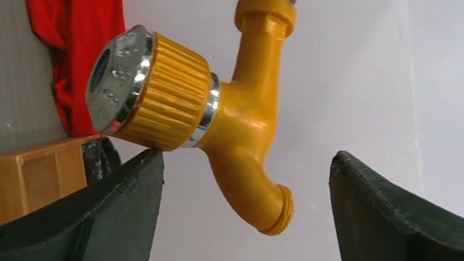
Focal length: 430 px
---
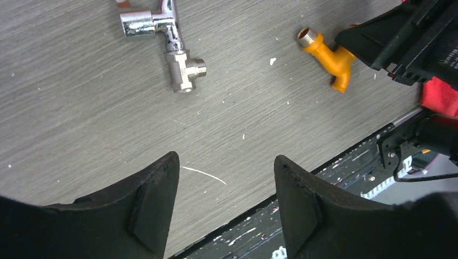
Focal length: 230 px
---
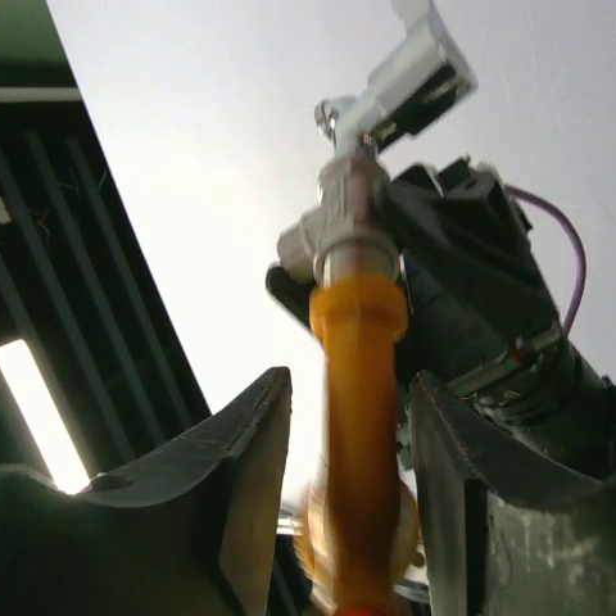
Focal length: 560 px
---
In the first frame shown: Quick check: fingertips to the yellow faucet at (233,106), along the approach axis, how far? about 1.4 cm
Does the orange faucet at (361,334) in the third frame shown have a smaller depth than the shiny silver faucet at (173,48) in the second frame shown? yes
